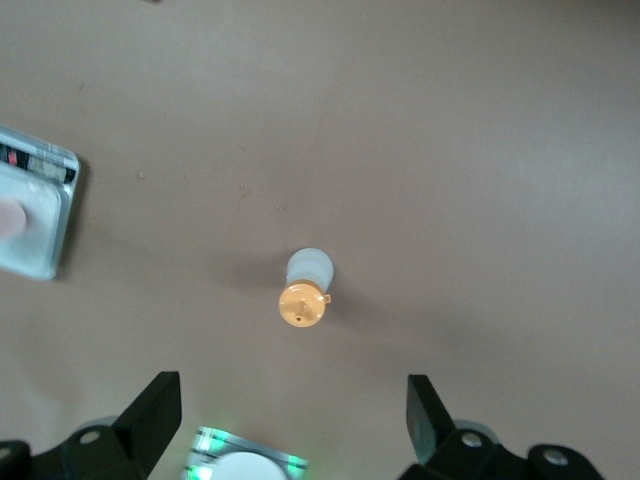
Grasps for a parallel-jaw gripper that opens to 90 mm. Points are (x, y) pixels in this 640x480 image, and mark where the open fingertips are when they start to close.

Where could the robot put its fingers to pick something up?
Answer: [[273, 292], [335, 306]]

